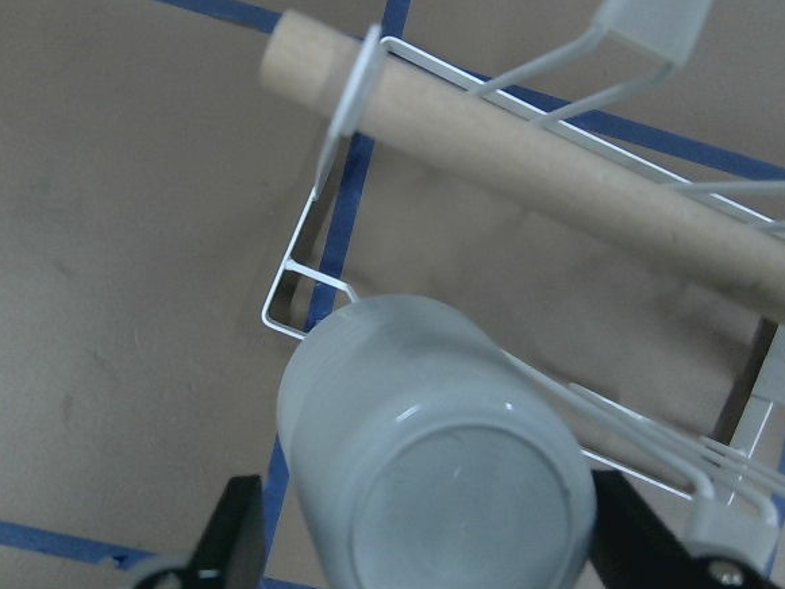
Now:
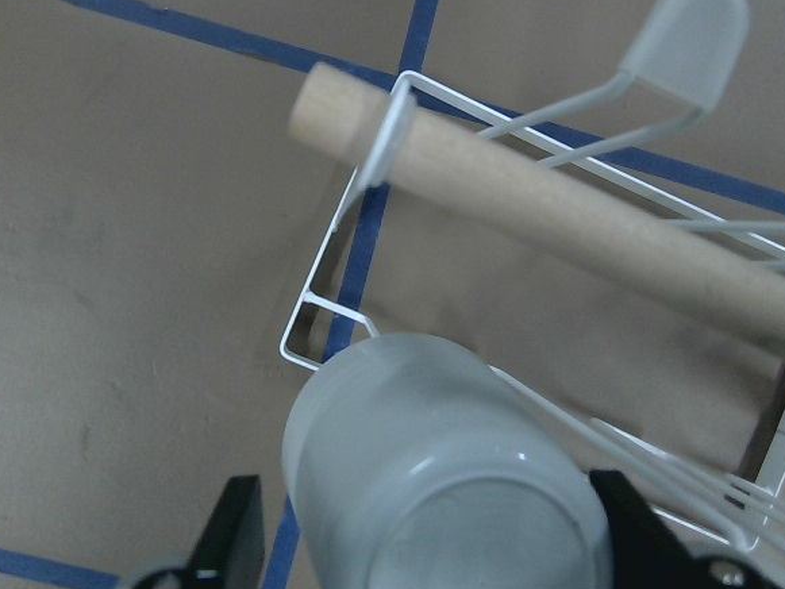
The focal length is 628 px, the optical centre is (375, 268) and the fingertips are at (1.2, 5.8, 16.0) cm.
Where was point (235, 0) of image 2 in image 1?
out of view
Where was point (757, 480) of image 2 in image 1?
[731, 442]
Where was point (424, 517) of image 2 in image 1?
[405, 463]
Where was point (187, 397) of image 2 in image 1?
[168, 365]
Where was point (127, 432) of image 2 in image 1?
[110, 401]
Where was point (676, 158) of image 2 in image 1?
[655, 126]
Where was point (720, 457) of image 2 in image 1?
[696, 421]
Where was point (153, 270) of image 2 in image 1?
[132, 239]
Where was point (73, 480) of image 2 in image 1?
[56, 448]
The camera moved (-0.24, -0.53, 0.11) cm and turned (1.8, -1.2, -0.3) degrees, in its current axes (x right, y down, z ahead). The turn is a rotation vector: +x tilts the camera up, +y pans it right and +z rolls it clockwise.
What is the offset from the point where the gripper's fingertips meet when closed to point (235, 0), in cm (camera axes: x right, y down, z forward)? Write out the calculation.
Match in image 1: out of view, so can't triangulate
Depth by eye ≈ 26.8 cm
Right of the camera = (x - centre x) · depth / focal length = (235 - 375) · 26.8 / 628 = -6.0 cm
Down from the camera = (y - centre y) · depth / focal length = (0 - 268) · 26.8 / 628 = -11.4 cm
Offset = (right, down, depth) - fingertips = (-6.0, -11.4, 26.8) - (1.2, 5.8, 16.0) = (-7.2, -17.2, 10.8) cm
Between the fingers? no
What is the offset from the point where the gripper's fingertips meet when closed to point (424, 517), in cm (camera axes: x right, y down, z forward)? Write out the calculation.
Match in image 1: (405, 463)
Lens distortion: small
Without the rotation = (405, 463) rotated by (-1.8, 1.2, 0.3) degrees = (417, 485)
Disparity in y = 485 - 517 = -32 px
Pixels from centre = 485 - 268 = 217 px
Depth = (focal length · move down - pixels from centre · move ahead) / disparity = (628 · (-0.53) - 217 · 0.11) / (-32) = (-332.84 - 23.87) / (-32) = -356.71 / (-32) = 11.1 cm
Right of the camera = (x - centre x) · depth / focal length = (424 - 375) · 11.1 / 628 = 0.9 cm
Down from the camera = (y - centre y) · depth / focal length = (517 - 268) · 11.1 / 628 = 4.4 cm
Offset = (right, down, depth) - fingertips = (0.9, 4.4, 11.1) - (1.2, 5.8, 16.0) = (-0.3, -1.4, -4.9) cm
Between the fingers? no
